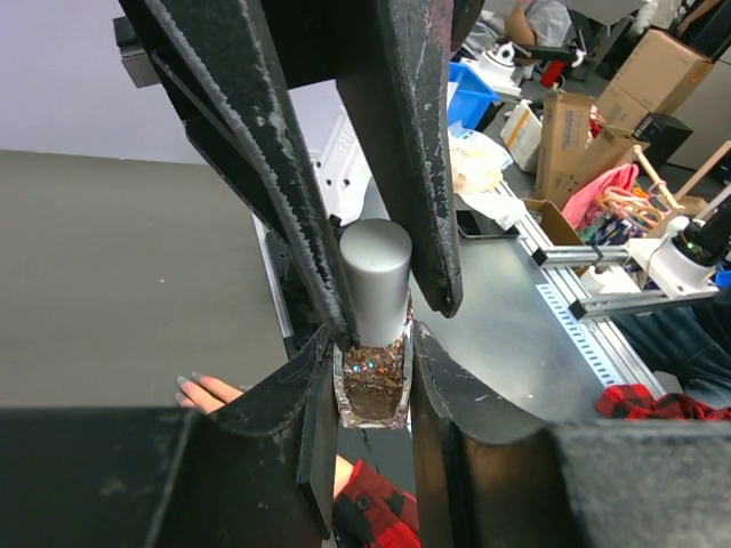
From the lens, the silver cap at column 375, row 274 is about 8.8 cm away.
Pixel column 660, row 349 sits 93.4 cm from the camera.
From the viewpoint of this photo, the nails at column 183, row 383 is 46.2 cm away.
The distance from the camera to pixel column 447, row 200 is 8.8 cm.
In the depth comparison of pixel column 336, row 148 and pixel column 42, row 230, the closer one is pixel column 336, row 148.
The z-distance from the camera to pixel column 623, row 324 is 87.9 cm.
